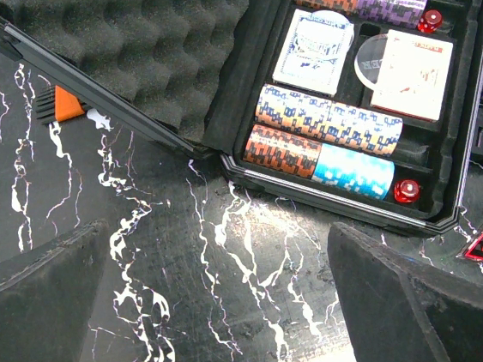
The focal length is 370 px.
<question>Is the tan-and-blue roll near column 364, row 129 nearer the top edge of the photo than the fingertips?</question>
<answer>yes</answer>
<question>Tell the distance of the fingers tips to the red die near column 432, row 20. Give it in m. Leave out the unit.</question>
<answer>0.385</answer>
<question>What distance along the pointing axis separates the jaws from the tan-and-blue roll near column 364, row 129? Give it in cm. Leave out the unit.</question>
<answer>17.8</answer>
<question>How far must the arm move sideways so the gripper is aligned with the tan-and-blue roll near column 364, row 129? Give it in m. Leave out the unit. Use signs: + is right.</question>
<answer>0.135</answer>
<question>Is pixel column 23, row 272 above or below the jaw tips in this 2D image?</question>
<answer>below</answer>
